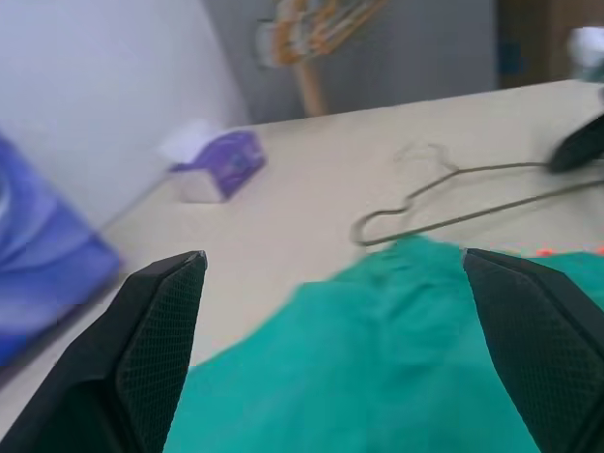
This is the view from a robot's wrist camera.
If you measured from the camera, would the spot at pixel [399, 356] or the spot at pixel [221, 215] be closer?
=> the spot at pixel [399, 356]
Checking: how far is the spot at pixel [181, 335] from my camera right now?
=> 8.4 cm
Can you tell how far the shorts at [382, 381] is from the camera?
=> 22.4 cm
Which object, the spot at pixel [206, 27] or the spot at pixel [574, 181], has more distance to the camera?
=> the spot at pixel [206, 27]
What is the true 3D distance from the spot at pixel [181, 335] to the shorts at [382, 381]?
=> 17.3 cm
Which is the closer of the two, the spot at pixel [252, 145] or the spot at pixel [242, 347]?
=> the spot at pixel [242, 347]
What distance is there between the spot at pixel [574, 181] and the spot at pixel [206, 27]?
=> 76.9 cm
